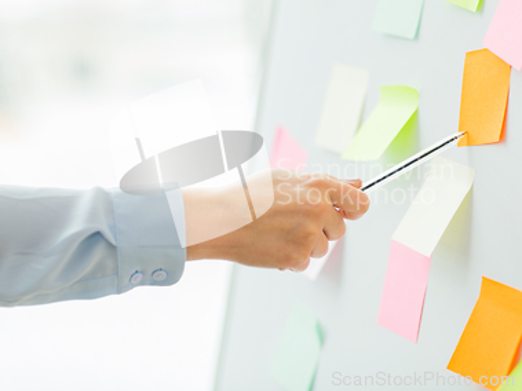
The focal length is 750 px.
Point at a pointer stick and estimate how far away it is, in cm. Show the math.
Position in the image: (411, 163)
Edge pixels: (362, 190), (464, 132)
Apparent size = √((464 - 362)² + (190 - 132)²) = 117 px
True size ≈ 9.5 cm
Distance from the camera = focal length · true size / apparent size = 750 · 9.5 / 117 = 60.9 cm
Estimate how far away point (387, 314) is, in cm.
65.3
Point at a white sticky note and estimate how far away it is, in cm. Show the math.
Position in the image: (434, 205)
Edge pixels: (409, 247), (459, 164)
Apparent size = √((459 - 409)² + (247 - 164)²) = 97 px
True size ≈ 7.8 cm
Distance from the camera = focal length · true size / apparent size = 750 · 7.8 / 97 = 60.3 cm
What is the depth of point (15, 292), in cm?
57.3
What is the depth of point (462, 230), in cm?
59.0
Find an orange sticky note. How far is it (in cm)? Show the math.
Position in the image: (491, 335)
Edge pixels: (475, 382), (508, 287)
Apparent size = √((508 - 475)² + (382 - 287)²) = 101 px
True size ≈ 7.5 cm
Distance from the camera = focal length · true size / apparent size = 750 · 7.5 / 101 = 55.7 cm
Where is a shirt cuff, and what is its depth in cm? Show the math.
Position in the image: (148, 240)
Edge pixels: (146, 196), (150, 284)
Apparent size = √((150 - 146)² + (284 - 196)²) = 88 px
True size ≈ 7.1 cm
Distance from the camera = focal length · true size / apparent size = 750 · 7.1 / 88 = 60.5 cm
